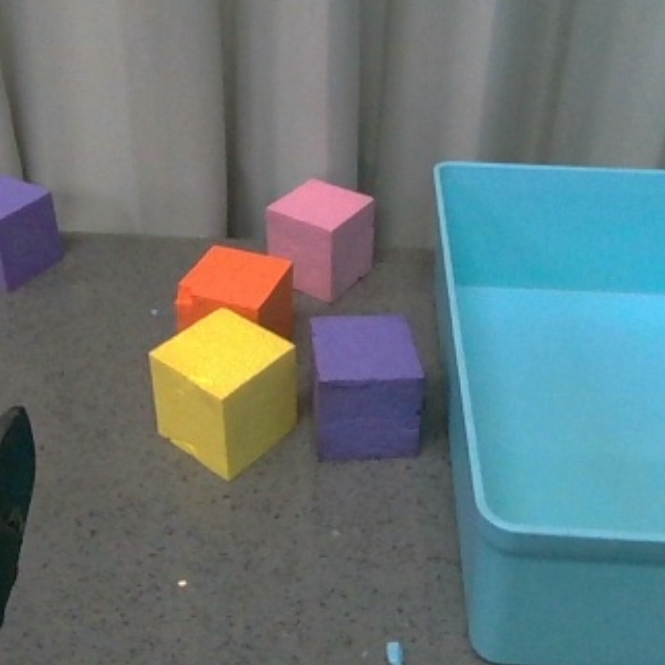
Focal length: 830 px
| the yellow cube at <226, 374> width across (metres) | 0.09 |
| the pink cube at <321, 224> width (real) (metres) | 0.08 |
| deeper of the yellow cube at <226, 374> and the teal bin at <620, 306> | teal bin |
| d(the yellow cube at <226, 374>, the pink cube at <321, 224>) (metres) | 0.18 |
